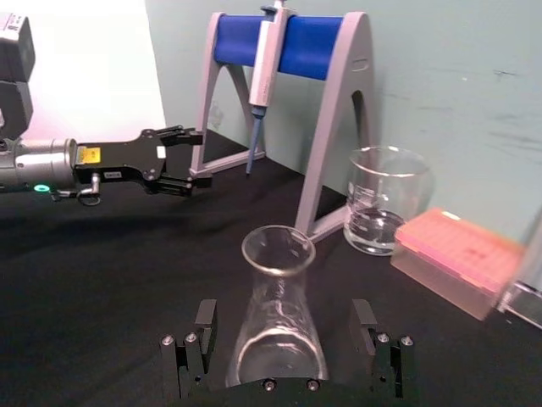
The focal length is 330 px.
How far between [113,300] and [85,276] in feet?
0.200

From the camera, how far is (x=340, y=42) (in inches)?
14.08

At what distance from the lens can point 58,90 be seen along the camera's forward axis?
3.027ft

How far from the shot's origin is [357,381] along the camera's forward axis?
0.929 ft

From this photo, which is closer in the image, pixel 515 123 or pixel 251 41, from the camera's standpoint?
pixel 515 123

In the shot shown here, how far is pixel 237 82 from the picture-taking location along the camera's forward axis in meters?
0.606

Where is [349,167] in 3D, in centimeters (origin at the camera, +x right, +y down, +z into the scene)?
(13.2, -5.9, 54.5)

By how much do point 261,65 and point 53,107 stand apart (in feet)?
2.592

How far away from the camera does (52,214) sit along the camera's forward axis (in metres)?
0.515

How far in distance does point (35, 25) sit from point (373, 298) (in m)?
1.014

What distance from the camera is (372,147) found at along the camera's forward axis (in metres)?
0.443

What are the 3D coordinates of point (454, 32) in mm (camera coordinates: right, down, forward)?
(202, -186, 359)

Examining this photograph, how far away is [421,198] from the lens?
1.500 feet

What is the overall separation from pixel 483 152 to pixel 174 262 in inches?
15.24

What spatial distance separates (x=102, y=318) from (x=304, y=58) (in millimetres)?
370

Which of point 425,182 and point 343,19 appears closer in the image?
point 343,19

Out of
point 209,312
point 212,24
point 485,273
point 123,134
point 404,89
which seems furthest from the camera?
point 123,134

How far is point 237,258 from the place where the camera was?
0.423 metres

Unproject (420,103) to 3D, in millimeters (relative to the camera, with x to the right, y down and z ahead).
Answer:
(190, -126, 415)

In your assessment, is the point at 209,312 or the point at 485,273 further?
the point at 485,273

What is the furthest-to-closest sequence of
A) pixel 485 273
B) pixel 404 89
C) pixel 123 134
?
1. pixel 123 134
2. pixel 404 89
3. pixel 485 273

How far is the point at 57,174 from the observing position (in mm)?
351

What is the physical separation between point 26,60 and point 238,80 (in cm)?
37.4
